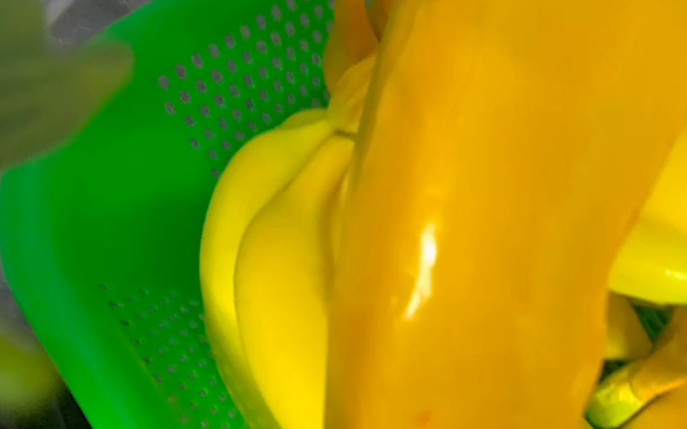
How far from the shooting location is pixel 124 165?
230mm

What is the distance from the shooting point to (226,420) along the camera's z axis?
213 mm

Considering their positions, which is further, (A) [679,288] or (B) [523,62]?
(A) [679,288]

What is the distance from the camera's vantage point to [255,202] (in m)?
0.215

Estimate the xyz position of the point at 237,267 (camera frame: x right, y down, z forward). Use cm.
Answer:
(-3.5, 1.7, 20.7)

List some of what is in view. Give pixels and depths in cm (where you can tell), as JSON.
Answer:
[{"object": "long orange-yellow banana", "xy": [505, 198]}, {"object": "green basket", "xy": [109, 213], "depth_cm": 22.3}]

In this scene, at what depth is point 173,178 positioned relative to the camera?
24.8 cm

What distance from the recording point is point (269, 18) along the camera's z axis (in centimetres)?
23.5

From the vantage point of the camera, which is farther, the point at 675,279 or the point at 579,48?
the point at 675,279

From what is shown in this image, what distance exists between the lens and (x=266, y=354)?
0.630ft

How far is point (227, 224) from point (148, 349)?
4.7 centimetres

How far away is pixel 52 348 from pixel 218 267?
2.14 inches

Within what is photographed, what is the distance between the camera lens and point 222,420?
0.211 metres

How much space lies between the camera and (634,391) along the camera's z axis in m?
0.225

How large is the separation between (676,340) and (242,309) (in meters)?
0.159

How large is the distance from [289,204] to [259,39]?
0.073 meters

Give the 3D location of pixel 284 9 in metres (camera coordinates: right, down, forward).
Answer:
(-0.022, -0.078, 0.236)
